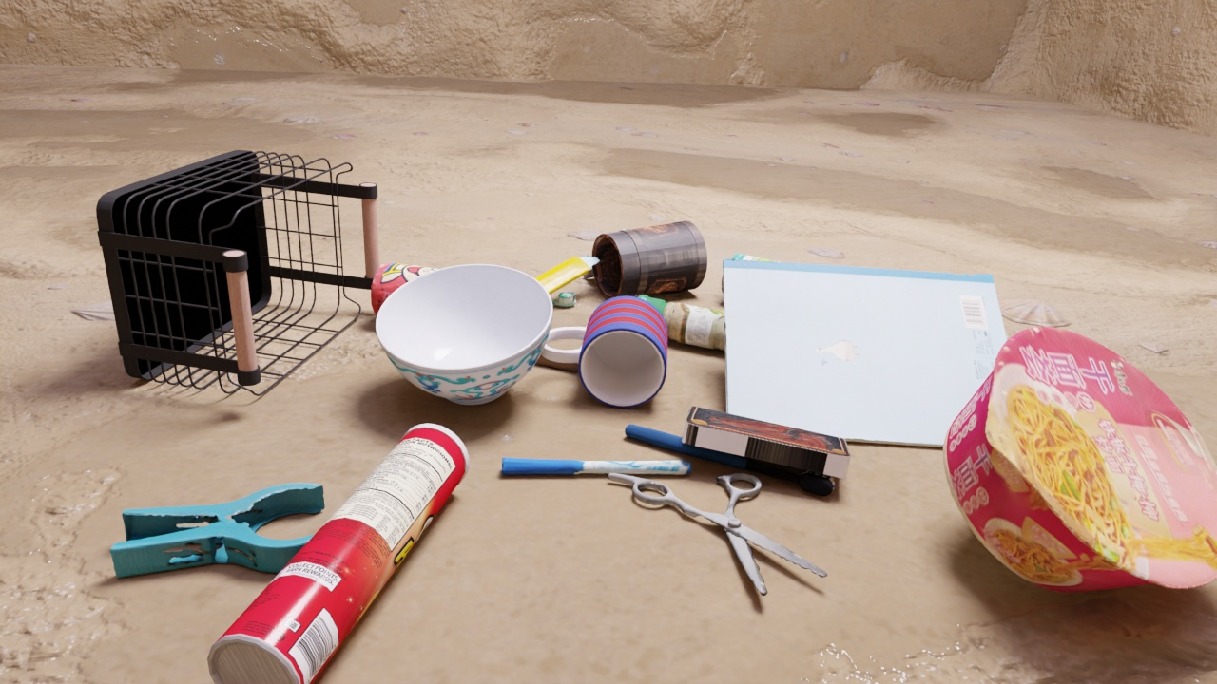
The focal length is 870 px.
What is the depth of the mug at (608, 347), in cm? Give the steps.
Opposite edges: (541, 354), (668, 354)
Real size parallel to the image plane ≈ 11.1 cm
Apparent size = 668 − 541 = 127 px
Depth = focal length × real size ÷ apparent size = 870 × 11.1 ÷ 127 = 76.0 cm
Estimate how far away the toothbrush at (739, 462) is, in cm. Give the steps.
Opposite edges: (624, 431), (833, 489)
Real size parallel to the image plane ≈ 16.6 cm
Apparent size = √((833 − 624)² + (489 − 431)²) = 217 px
Depth = focal length × real size ÷ apparent size = 870 × 16.6 ÷ 217 = 66.6 cm
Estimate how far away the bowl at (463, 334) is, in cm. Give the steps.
Opposite edges: (375, 328), (551, 328)
Real size parallel to the image plane ≈ 14.8 cm
Apparent size = 551 − 375 = 176 px
Depth = focal length × real size ÷ apparent size = 870 × 14.8 ÷ 176 = 73.2 cm
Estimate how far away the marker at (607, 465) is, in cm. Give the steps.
Opposite edges: (502, 466), (691, 466)
Real size parallel to the image plane ≈ 14.1 cm
Apparent size = 691 − 502 = 189 px
Depth = focal length × real size ÷ apparent size = 870 × 14.1 ÷ 189 = 64.9 cm
